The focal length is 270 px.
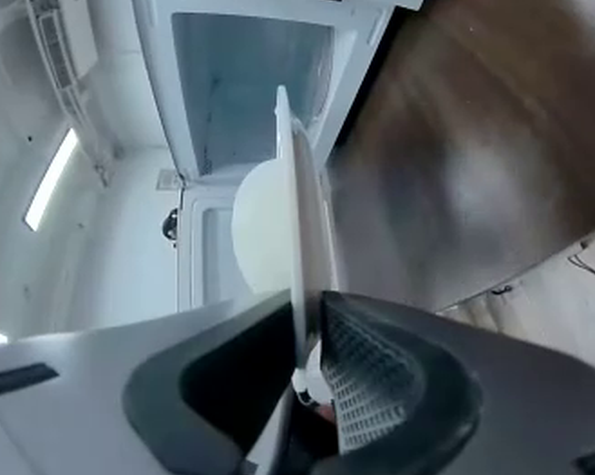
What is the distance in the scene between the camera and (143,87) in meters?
3.340

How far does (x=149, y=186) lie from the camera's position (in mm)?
3959

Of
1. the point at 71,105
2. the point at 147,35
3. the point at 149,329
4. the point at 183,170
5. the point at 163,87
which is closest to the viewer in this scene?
the point at 149,329

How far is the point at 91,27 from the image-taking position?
237.3 centimetres

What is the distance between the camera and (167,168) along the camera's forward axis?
411.6cm

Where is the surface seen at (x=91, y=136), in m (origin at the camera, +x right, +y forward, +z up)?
(-3.001, 3.260, 1.273)

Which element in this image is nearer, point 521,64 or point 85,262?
point 521,64

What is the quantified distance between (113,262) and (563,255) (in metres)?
4.285

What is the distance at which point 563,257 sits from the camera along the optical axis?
0.391 ft

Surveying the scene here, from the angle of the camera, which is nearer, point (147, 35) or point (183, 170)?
point (147, 35)

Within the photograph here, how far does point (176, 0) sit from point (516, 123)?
0.908 feet

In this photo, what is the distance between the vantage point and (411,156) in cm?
23.7

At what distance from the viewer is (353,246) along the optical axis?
396 millimetres

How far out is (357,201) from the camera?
1.205 feet

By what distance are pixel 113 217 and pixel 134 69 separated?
2141 millimetres

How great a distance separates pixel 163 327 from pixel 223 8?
24.4 centimetres

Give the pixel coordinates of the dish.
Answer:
(290, 203)

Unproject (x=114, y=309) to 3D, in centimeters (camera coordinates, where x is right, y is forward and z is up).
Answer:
(-232.9, 329.6, -102.3)
